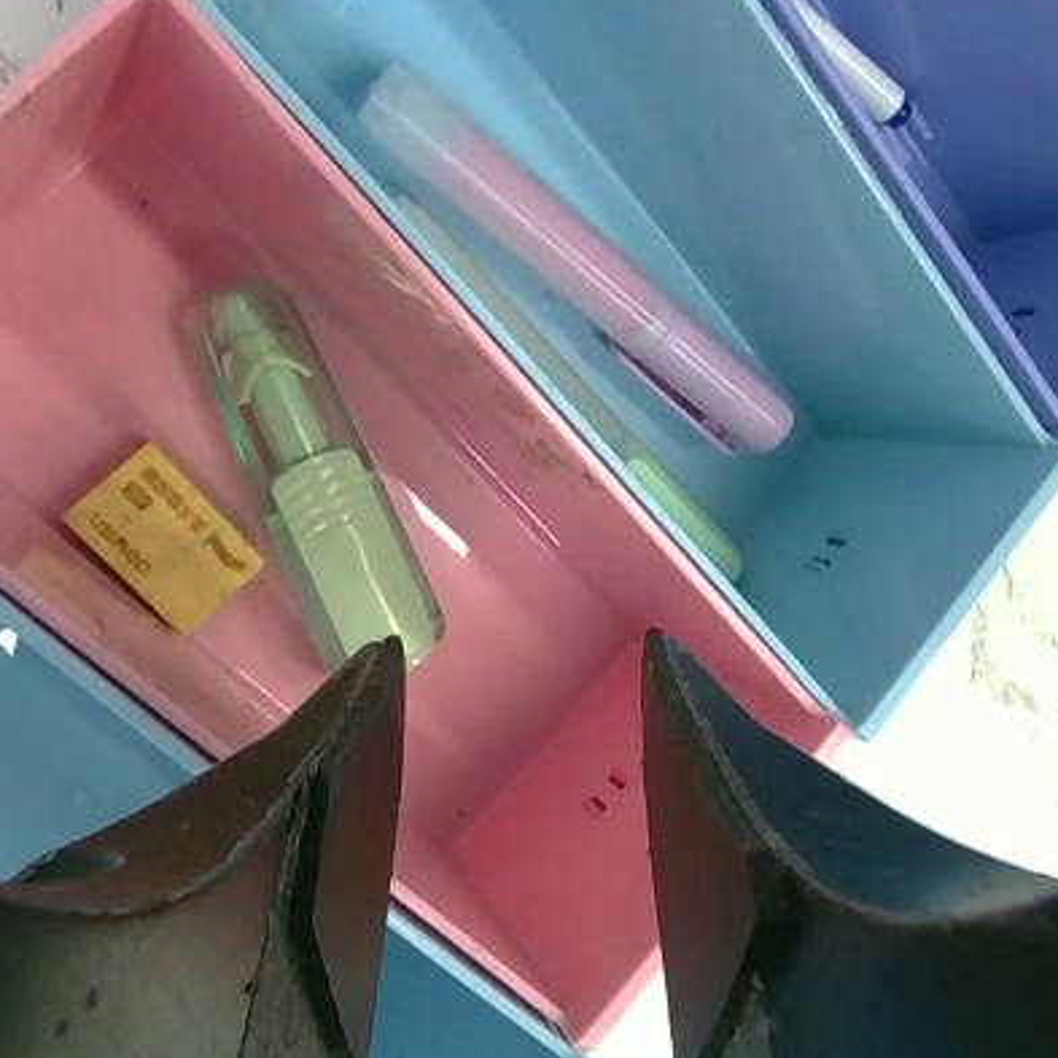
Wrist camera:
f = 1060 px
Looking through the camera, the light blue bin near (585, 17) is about 20.5 cm away.
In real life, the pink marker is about 11.5 cm long.
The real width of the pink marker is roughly 1.5 cm.
